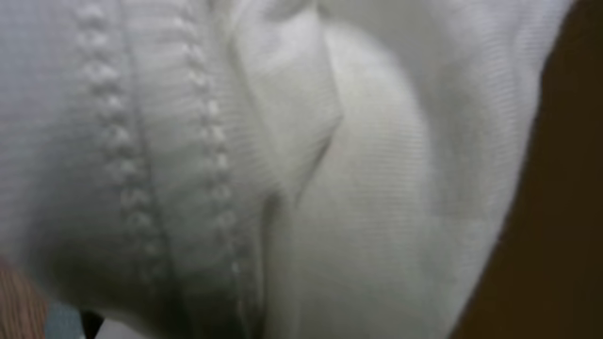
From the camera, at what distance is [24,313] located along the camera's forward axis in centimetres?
23.4

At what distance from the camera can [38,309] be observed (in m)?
0.238

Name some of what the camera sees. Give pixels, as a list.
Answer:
- white clothes (378, 188)
